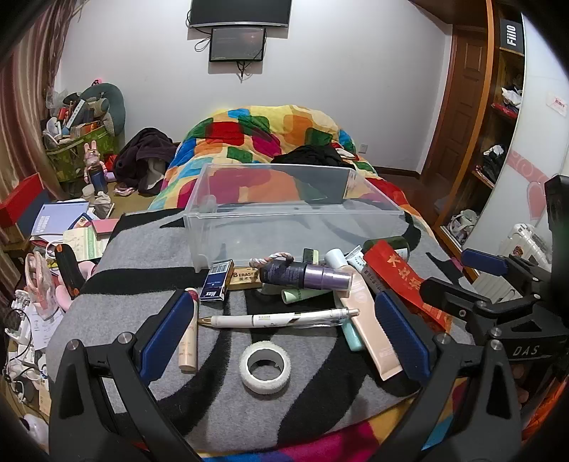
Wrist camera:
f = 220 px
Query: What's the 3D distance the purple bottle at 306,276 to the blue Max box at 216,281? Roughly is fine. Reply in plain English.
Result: Approximately 9 centimeters.
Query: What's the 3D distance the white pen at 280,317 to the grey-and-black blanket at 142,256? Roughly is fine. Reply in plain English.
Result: Approximately 19 centimeters.
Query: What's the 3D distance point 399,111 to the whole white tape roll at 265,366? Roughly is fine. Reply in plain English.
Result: Approximately 235 centimeters.
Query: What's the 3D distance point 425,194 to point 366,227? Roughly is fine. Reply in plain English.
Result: Approximately 221 centimeters.
